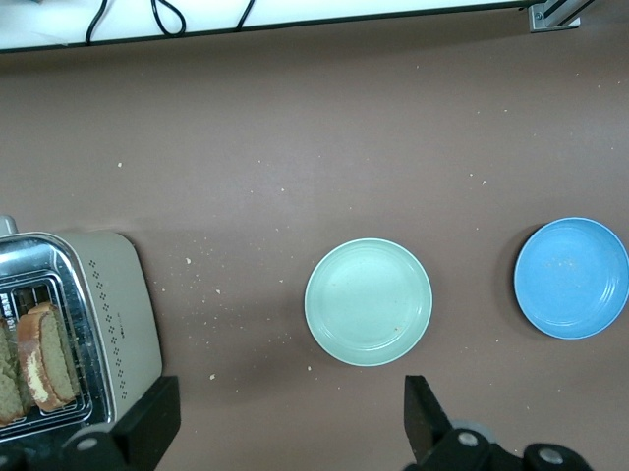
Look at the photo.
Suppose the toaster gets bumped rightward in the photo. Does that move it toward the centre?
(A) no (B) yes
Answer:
B
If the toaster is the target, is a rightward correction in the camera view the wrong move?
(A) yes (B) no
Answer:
A
